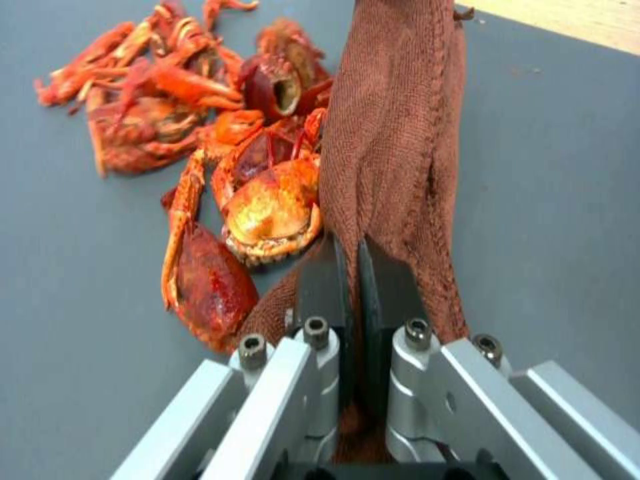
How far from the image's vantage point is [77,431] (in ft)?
0.374

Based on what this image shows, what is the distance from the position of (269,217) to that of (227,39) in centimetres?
17.4

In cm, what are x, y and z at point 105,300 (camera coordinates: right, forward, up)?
(-9.4, 14.1, -1.9)

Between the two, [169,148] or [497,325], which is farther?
[169,148]

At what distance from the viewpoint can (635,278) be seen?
0.143m

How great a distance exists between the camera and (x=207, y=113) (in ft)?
0.658

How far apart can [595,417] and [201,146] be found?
0.186 m

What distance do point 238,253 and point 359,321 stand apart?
0.217 feet

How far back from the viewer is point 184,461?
0.063m

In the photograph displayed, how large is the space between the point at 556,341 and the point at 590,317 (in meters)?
0.020

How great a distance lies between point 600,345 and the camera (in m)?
0.128

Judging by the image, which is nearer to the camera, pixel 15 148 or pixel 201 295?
pixel 201 295

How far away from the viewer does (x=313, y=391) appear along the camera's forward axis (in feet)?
0.266

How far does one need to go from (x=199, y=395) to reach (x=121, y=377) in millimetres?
73

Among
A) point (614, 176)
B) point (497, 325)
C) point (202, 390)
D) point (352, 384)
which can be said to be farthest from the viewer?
point (614, 176)

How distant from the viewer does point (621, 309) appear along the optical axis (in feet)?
0.445

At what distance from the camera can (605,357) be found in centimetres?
12.5

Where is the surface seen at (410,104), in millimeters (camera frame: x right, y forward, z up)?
(39, 139, 44)

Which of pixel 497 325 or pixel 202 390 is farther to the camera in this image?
pixel 497 325

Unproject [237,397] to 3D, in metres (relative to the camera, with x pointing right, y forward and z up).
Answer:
(-0.021, 0.080, -0.029)

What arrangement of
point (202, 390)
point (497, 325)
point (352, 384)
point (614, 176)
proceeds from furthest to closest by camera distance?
point (614, 176) → point (497, 325) → point (352, 384) → point (202, 390)

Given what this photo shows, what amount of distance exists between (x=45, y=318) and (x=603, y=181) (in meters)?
0.279

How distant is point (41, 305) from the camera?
140 millimetres
